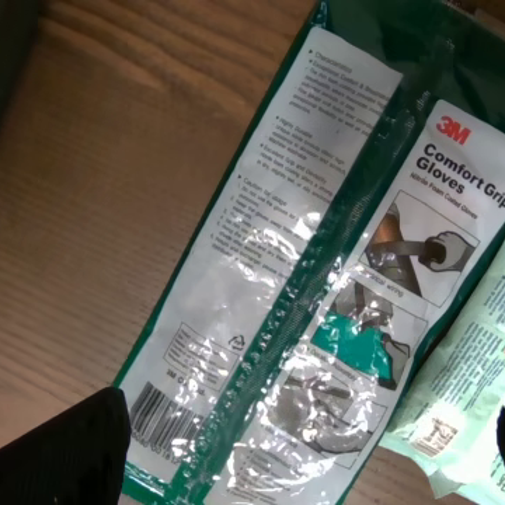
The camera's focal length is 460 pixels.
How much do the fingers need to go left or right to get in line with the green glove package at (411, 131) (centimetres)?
Right 4.7cm
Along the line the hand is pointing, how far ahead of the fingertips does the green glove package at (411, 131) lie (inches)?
5.7in
